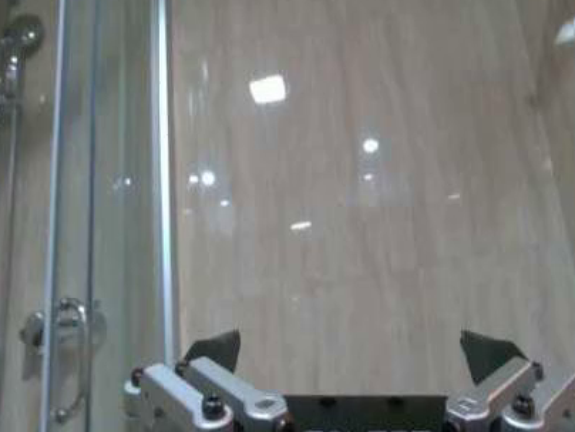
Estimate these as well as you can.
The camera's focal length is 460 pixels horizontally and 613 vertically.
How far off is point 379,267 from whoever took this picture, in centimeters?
Its depth is about 127.1 cm.
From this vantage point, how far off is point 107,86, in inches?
42.5 in.
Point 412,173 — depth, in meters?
I'd estimate 1.309 m.
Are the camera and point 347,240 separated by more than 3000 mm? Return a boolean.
False
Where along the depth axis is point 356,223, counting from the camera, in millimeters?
The depth is 1301 mm.
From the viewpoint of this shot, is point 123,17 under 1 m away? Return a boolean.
False
